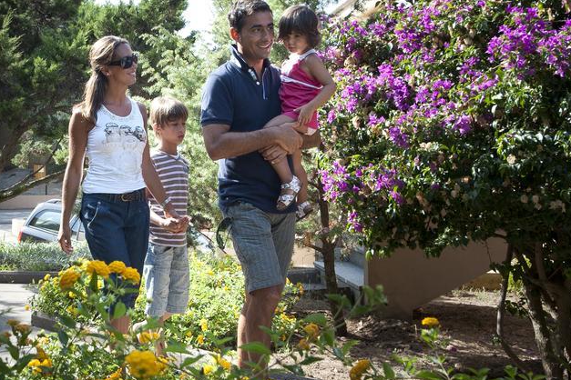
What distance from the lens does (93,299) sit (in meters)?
2.36

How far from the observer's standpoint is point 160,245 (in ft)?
17.3

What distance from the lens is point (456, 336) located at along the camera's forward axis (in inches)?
315

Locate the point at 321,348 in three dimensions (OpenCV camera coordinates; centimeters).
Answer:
(9, 42, 232)

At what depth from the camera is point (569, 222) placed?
4.39 m

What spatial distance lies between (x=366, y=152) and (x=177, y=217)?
117 centimetres

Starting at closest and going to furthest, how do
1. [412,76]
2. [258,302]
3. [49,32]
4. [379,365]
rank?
[258,302] → [412,76] → [379,365] → [49,32]

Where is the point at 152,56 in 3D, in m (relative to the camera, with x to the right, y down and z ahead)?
(-4.00, -4.02, 27.39)

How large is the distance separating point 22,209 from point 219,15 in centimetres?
2491

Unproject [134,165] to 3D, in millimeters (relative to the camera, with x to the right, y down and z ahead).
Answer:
(-804, -127, 4828)

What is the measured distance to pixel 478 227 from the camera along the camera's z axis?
4.74 meters

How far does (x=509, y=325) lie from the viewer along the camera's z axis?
8767 mm

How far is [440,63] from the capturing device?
196 inches

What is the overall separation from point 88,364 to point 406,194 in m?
2.65

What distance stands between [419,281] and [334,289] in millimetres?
1054

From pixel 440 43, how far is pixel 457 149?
91 cm

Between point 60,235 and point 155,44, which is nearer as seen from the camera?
point 60,235

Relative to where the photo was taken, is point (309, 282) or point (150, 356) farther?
point (309, 282)

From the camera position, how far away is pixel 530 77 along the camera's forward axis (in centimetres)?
436

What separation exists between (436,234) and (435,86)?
88cm

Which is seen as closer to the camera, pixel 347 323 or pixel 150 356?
pixel 150 356

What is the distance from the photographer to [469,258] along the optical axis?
903 cm

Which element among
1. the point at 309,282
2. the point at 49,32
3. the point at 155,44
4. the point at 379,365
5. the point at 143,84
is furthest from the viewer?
the point at 143,84
